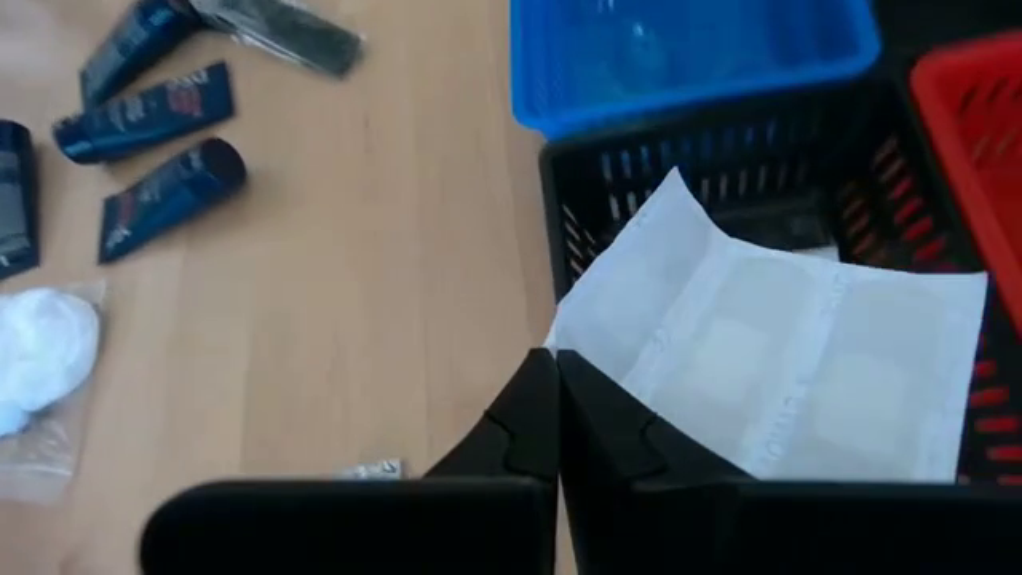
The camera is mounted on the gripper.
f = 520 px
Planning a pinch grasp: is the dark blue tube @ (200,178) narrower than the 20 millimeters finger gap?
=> No
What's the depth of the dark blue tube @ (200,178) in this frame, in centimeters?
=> 26.6 centimeters
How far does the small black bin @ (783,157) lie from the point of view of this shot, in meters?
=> 0.182 meters
